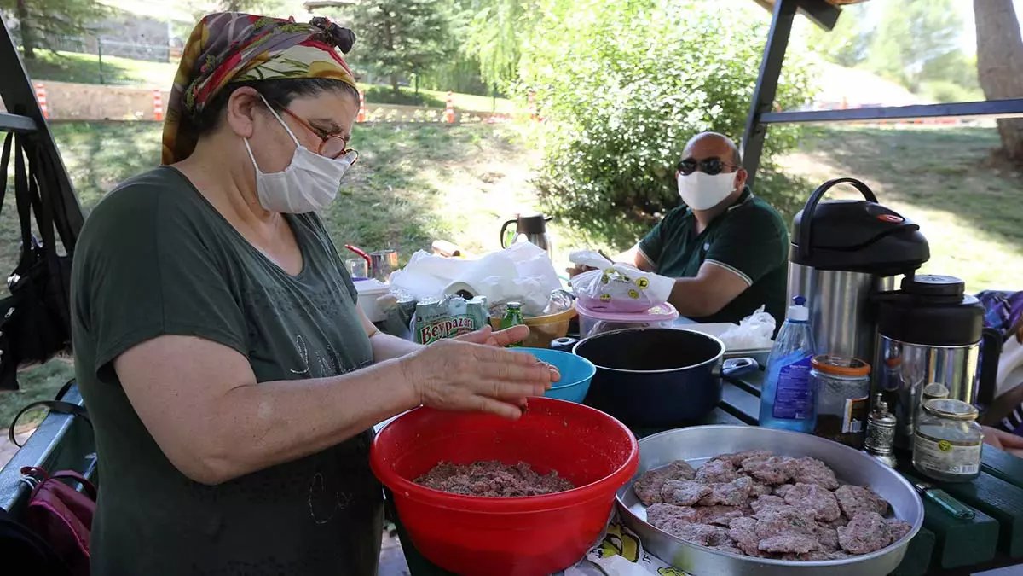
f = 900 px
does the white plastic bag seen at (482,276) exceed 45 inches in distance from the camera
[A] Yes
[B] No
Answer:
[A] Yes
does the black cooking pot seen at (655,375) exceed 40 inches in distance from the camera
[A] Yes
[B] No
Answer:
[A] Yes
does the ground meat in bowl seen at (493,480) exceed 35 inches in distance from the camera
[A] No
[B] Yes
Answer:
[B] Yes
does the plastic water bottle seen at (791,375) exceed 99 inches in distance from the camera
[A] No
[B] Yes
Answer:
[A] No
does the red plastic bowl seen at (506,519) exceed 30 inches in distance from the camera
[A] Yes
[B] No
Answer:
[A] Yes
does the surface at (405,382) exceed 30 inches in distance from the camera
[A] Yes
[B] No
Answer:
[A] Yes
